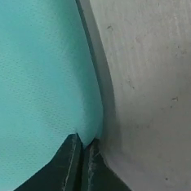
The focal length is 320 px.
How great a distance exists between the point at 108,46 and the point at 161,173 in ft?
0.198

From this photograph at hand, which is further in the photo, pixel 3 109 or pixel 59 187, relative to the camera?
pixel 3 109

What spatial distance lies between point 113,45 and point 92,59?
1.2cm

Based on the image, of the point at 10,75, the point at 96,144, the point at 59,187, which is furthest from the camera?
the point at 10,75

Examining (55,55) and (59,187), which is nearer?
(59,187)

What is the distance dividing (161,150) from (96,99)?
36 mm

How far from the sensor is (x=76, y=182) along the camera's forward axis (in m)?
0.093

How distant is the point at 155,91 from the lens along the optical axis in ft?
0.437

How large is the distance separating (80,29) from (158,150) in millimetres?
63

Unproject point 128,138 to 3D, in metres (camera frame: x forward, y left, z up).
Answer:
(0.145, -0.015, -0.019)

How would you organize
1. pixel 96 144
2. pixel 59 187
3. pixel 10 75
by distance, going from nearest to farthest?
1. pixel 59 187
2. pixel 96 144
3. pixel 10 75

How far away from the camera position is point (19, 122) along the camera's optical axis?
164 millimetres

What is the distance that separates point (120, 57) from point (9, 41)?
0.178 ft

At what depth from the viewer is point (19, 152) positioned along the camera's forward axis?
169 mm

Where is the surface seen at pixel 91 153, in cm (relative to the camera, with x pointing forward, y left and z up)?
(11.8, 0.1, -2.2)

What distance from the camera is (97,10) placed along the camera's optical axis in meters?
0.136

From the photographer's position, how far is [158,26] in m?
0.126

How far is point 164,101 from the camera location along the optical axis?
133 millimetres

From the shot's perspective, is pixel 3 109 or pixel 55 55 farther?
pixel 3 109

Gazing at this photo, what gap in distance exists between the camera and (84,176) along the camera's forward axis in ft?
0.317

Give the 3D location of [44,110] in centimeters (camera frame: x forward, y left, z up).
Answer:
(15.5, 2.5, -0.7)

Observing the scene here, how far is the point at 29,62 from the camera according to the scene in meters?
0.150
